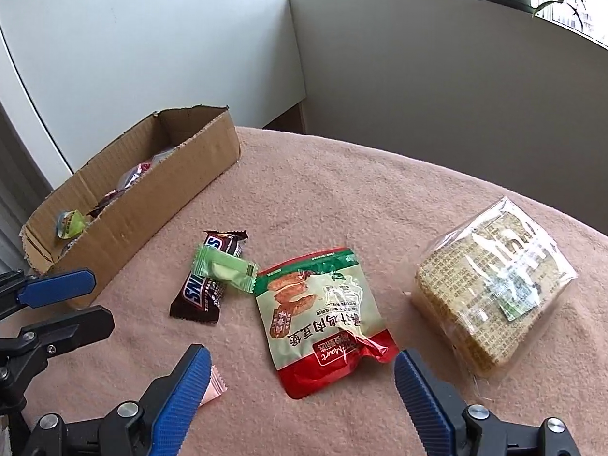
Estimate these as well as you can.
A gripper closing on the green-and-red snack pouch at x=321, y=318 needs an opening of about 2.8 inches.
In terms of distance to the camera, between the box at x=203, y=133 and the green-and-red snack pouch at x=321, y=318 the larger belongs to the box.
The z-distance from the camera to the green wrapper at x=222, y=266 is 8.0 inches.
